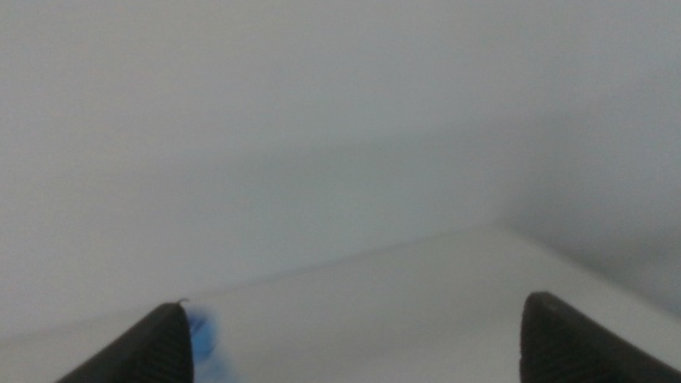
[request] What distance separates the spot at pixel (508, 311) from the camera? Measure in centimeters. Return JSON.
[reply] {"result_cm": 64.7}
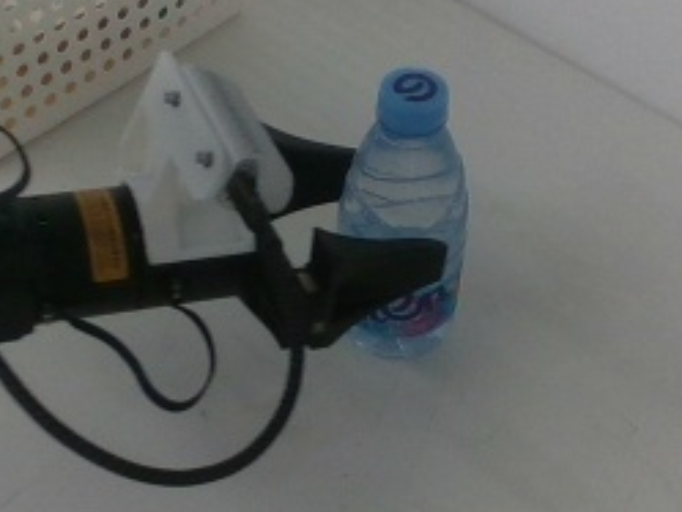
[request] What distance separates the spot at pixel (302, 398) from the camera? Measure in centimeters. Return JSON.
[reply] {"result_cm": 64.9}
